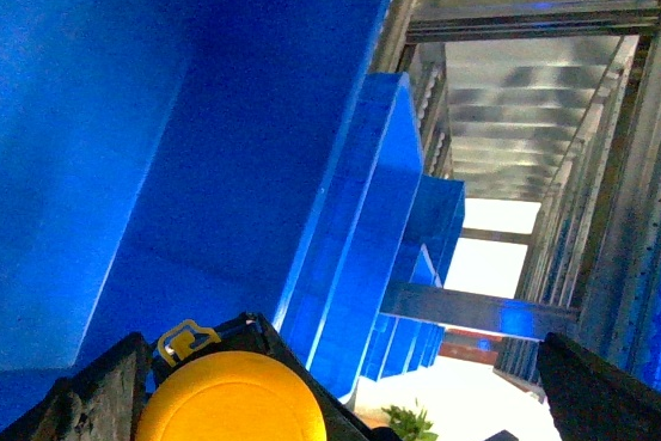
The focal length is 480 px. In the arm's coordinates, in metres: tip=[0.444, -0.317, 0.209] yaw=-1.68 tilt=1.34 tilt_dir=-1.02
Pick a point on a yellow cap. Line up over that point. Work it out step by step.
Yellow cap: at (228, 434)
Where the gripper would land: (254, 338)
Offset right in the picture: about -0.007 m
Offset up in the picture: about -0.019 m
Picture right, in the arm's axes = (cos(yaw), sin(yaw)) = (cos(-1.68), sin(-1.68)) = (-0.109, -0.994)
Picture up, in the arm's axes = (-sin(yaw), cos(yaw)) = (0.994, -0.109)
Move = offset right * picture right + offset up * picture up = -0.007 * (-0.109, -0.994) + (-0.019) * (0.994, -0.109) = (-0.018, 0.009) m
Target = tip + move = (0.444, -0.317) + (-0.018, 0.009) = (0.426, -0.308) m
Length of the move = sqrt((-0.018)^2 + 0.009^2) = 0.02012 m
Already lined up (within 0.02 m)? 0.02012 >= 0.02, so no
